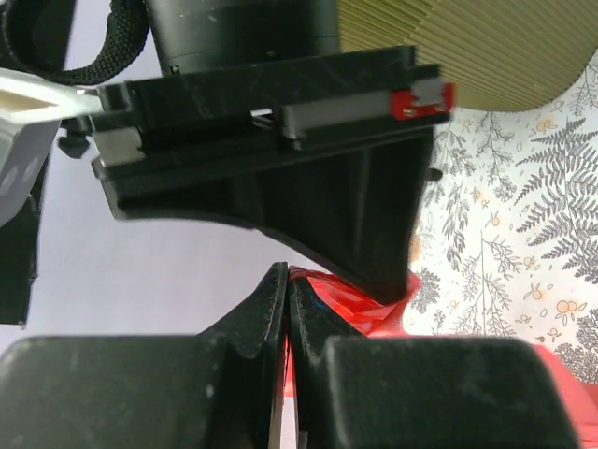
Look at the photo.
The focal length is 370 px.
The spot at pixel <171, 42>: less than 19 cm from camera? yes
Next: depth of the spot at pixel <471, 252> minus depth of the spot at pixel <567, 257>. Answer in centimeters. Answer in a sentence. Along the optical axis, the spot at pixel <471, 252> lies beyond the spot at pixel <567, 257> by 8.9 cm.
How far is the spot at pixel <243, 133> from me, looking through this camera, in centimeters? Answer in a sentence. The distance from the camera to the spot at pixel <243, 133> is 9.8 cm.
